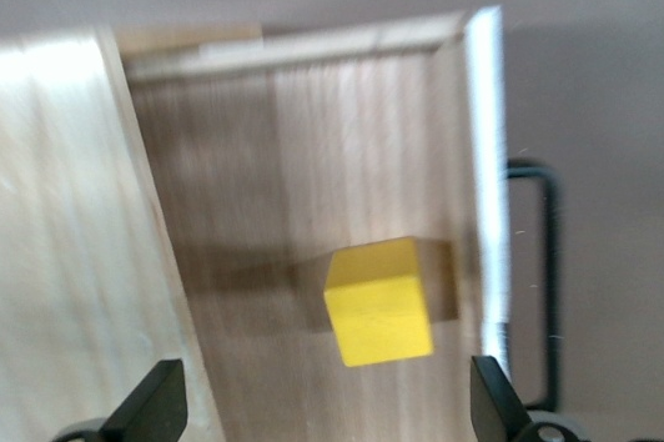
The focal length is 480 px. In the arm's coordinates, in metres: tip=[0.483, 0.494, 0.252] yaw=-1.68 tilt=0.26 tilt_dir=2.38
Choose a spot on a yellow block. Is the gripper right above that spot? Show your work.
Yellow block: at (378, 301)
Where the gripper would land: (373, 224)
Offset right in the picture ≈ 0.008 m
Offset up in the picture ≈ -0.025 m
Picture right, in the arm's axes = (cos(yaw), sin(yaw)) = (cos(-1.68), sin(-1.68)) = (-0.109, -0.994)
Picture up, in the arm's axes = (-sin(yaw), cos(yaw)) = (0.994, -0.109)
Move = offset right · picture right + offset up · picture up = 0.008 · (-0.109, -0.994) + (-0.025) · (0.994, -0.109) = (-0.026, -0.005) m
Target = tip + move = (0.483, 0.494) + (-0.026, -0.005) = (0.457, 0.489) m
Length of the move = √((-0.026)² + (-0.005)²) = 0.026 m
Lined up (within 0.02 m)? 0.026 ≥ 0.02, so no
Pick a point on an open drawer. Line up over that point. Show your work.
Open drawer: at (332, 136)
Where the gripper would land: (373, 224)
Offset right in the picture ≈ -0.023 m
Offset up in the picture ≈ 0.052 m
Picture right, in the arm's axes = (cos(yaw), sin(yaw)) = (cos(-1.68), sin(-1.68)) = (-0.109, -0.994)
Picture up, in the arm's axes = (-sin(yaw), cos(yaw)) = (0.994, -0.109)
Move = offset right · picture right + offset up · picture up = -0.023 · (-0.109, -0.994) + 0.052 · (0.994, -0.109) = (0.054, 0.017) m
Target = tip + move = (0.483, 0.494) + (0.054, 0.017) = (0.537, 0.511) m
Length of the move = √(0.054² + 0.017²) = 0.057 m
Lined up before the move (within 0.02 m)? 0.057 ≥ 0.02, so no
